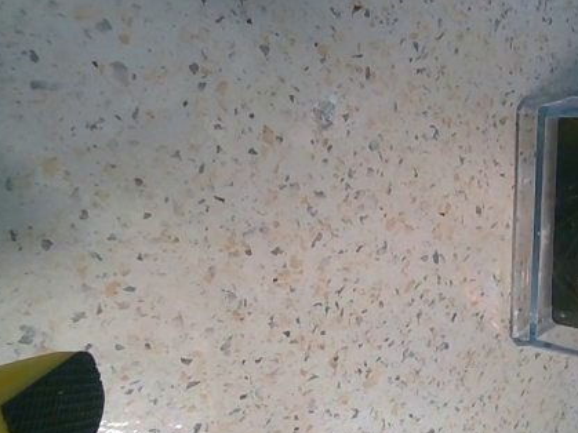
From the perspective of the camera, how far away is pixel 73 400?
91 millimetres

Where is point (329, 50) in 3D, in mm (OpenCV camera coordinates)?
(11, -47, 148)

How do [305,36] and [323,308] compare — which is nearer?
[305,36]

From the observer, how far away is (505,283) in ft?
0.71

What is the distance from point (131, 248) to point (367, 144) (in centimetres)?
7.5

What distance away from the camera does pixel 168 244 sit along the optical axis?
13.8cm

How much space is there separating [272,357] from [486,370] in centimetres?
11.1

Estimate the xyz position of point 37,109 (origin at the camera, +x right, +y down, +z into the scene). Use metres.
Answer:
(-0.052, -0.022, 0.115)

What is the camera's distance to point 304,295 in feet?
0.54

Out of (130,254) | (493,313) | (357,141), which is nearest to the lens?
(130,254)

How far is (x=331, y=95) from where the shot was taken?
152 mm

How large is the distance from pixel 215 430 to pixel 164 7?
114mm

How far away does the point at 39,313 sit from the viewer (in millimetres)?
126

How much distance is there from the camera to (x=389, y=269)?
18.0 centimetres

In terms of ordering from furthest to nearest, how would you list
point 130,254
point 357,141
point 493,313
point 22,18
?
point 493,313, point 357,141, point 130,254, point 22,18

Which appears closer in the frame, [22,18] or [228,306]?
[22,18]

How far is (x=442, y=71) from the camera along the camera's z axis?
172 millimetres

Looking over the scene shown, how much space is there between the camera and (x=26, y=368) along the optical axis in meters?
0.09

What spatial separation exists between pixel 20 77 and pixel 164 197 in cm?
4.0

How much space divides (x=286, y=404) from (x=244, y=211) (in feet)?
0.21

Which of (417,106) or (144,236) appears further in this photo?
(417,106)

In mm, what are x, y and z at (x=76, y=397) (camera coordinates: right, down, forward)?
(-34, 29, 91)

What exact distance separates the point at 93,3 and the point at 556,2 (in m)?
0.17
